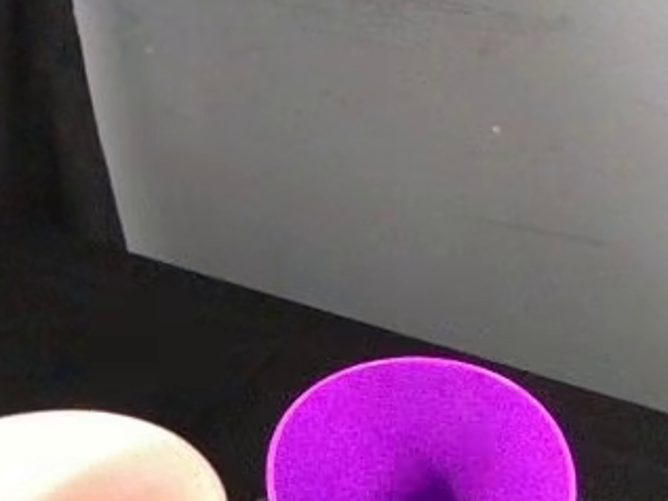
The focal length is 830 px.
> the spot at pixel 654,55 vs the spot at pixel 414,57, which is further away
I think the spot at pixel 414,57.
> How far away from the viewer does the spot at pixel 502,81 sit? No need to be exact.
It's 716 mm away.
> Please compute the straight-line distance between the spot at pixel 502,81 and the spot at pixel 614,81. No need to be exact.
Looks like 96 mm.
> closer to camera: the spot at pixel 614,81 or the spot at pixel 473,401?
It looks like the spot at pixel 473,401 is nearer.
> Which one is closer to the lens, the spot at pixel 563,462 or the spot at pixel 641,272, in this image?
That would be the spot at pixel 563,462.
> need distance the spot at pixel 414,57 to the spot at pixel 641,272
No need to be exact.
Best guess: 279 mm.
